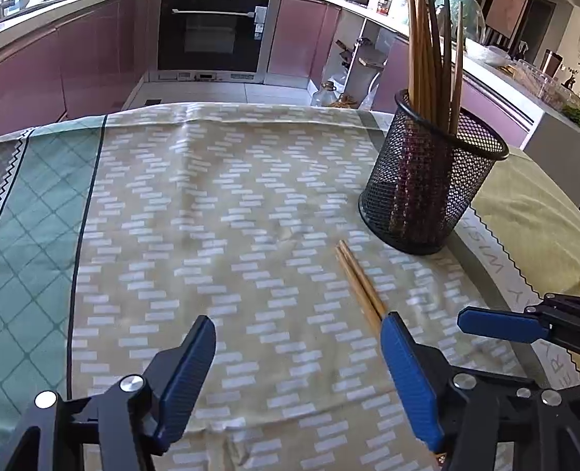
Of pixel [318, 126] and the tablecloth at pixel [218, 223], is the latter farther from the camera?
No.
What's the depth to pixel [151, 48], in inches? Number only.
70.8
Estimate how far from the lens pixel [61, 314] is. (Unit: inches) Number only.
5.5
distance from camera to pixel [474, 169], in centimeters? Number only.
17.2
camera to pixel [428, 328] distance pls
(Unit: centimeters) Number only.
18.1
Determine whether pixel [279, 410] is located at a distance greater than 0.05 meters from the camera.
Yes.
